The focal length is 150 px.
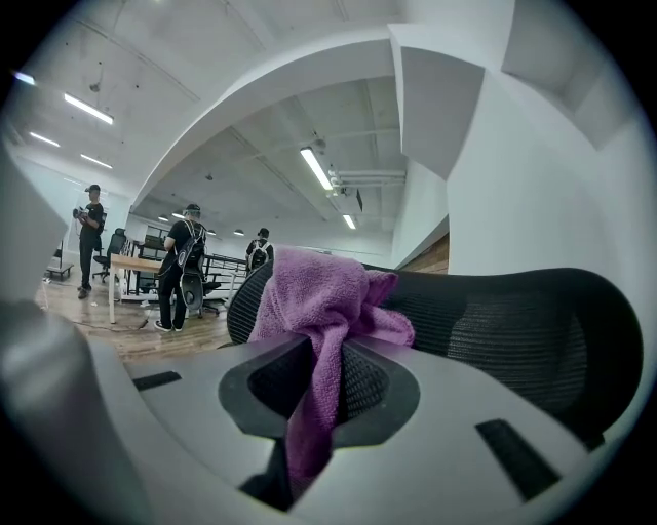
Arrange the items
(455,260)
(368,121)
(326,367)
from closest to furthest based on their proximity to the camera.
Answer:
1. (326,367)
2. (455,260)
3. (368,121)

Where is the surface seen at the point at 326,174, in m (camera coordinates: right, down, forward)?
(0.012, -1.596, 2.759)

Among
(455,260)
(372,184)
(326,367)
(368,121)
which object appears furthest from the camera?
(372,184)

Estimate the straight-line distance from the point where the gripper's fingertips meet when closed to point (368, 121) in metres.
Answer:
2.630

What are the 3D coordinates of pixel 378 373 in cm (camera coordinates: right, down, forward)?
(2.5, 5.6, 6.2)

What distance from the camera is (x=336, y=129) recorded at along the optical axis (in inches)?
79.00

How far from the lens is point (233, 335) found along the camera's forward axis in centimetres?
12.9

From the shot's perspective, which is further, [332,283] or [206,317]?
[206,317]

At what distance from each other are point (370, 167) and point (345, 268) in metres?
3.261

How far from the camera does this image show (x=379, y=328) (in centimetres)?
10.6

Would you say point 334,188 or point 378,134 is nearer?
point 378,134

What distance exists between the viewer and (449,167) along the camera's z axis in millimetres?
398

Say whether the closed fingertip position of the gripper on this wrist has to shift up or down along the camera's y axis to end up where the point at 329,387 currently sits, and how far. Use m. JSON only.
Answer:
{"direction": "down", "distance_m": 0.031}

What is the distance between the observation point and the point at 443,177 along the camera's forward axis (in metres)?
0.455

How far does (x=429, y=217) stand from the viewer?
0.884 metres

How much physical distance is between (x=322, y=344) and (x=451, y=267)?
50.9 cm

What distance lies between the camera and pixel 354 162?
267.4 centimetres

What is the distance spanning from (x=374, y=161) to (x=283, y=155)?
179.4 centimetres

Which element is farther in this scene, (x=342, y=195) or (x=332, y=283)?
(x=342, y=195)

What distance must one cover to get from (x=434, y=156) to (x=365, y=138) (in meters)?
2.272

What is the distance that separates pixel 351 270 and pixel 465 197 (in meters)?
0.464

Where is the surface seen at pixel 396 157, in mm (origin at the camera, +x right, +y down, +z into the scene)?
(1163, -1662, 2162)

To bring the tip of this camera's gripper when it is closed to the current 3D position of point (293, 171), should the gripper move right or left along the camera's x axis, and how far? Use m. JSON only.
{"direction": "left", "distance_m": 0.765}

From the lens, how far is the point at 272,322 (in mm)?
106

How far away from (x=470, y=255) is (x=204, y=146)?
4.307 metres

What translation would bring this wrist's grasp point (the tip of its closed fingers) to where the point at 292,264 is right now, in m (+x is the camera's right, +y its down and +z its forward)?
(-0.017, -0.049, 0.001)

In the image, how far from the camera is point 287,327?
98 mm
